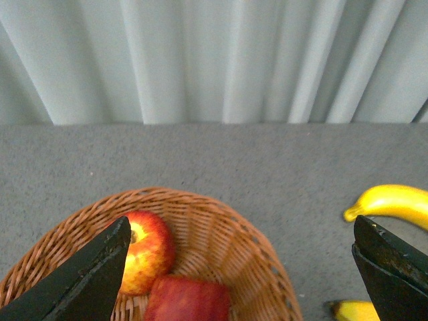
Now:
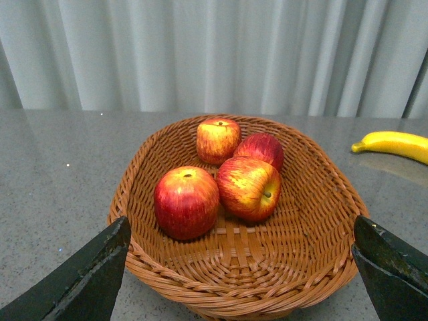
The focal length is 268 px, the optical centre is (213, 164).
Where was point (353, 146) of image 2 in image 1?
[347, 214]
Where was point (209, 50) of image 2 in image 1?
[135, 41]
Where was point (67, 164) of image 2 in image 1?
out of view
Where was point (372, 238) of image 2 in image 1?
on the gripper
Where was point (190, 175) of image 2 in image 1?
out of view
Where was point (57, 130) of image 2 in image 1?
out of view
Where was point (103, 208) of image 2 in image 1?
out of view
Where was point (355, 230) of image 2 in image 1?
on the gripper
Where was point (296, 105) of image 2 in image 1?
[273, 107]
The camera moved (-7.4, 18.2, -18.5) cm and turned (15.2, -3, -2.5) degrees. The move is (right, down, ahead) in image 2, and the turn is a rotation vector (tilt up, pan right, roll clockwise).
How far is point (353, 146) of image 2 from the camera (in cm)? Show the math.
Same point in image 1: (347, 214)
Lens distortion: small
Without the rotation = (347, 214) rotated by (-15.2, 3, 2.5) degrees = (375, 303)
Disparity in y = 303 - 146 = 157 px
Pixels from centre = 303 - 164 = 139 px
Depth = (focal length * move down - pixels from centre * move ahead) / disparity = (268 * 18.2 - 139 * (-18.5)) / 157 = (4877.6 - (-2571.5)) / 157 = 7449.1 / 157 = 47.4 cm
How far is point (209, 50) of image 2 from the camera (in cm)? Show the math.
Same point in image 1: (135, 41)
Lens distortion: small
Without the rotation = (135, 41) rotated by (-15.2, 3, 2.5) degrees = (159, 118)
Disparity in y = 118 - 50 = 68 px
Pixels from centre = 118 - 164 = -46 px
Depth = (focal length * move down - pixels from centre * move ahead) / disparity = (268 * 18.2 - (-46) * (-18.5)) / 68 = (4877.6 - 851) / 68 = 4026.6 / 68 = 59.2 cm
